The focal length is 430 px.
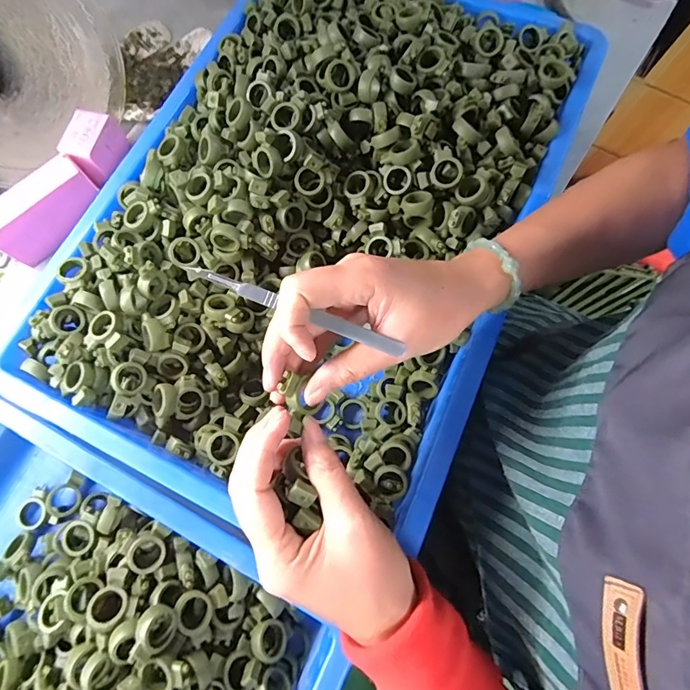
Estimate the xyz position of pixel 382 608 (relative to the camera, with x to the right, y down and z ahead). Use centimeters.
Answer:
(1.8, 13.7, 24.1)

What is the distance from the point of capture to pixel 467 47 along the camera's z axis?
42.6 cm

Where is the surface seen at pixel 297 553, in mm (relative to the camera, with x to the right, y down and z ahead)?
(-27, 111, 242)

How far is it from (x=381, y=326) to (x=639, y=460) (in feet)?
0.465

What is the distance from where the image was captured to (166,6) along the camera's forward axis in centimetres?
55.5

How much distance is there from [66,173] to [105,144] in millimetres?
53

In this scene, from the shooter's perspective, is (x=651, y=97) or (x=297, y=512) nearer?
(x=297, y=512)

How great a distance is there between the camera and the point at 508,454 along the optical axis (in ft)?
1.062

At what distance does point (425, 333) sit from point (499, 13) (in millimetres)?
402

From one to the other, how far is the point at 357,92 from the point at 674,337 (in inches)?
12.24

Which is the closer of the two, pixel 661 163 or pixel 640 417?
pixel 640 417

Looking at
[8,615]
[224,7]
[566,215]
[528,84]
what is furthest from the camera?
[224,7]

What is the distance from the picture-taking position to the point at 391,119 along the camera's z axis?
38.4cm

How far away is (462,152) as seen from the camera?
0.381 m

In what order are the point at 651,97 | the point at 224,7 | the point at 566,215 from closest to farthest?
the point at 566,215 → the point at 224,7 → the point at 651,97

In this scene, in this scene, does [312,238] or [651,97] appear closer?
[312,238]

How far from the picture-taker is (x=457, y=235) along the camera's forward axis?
382 millimetres

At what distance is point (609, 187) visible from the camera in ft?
1.003

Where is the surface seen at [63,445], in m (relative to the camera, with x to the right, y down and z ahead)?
(-0.216, 0.076, 0.326)

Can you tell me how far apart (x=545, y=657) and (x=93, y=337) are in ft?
1.218

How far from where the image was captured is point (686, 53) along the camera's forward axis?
25.97 inches

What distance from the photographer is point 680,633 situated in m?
0.186

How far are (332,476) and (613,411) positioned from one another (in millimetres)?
161
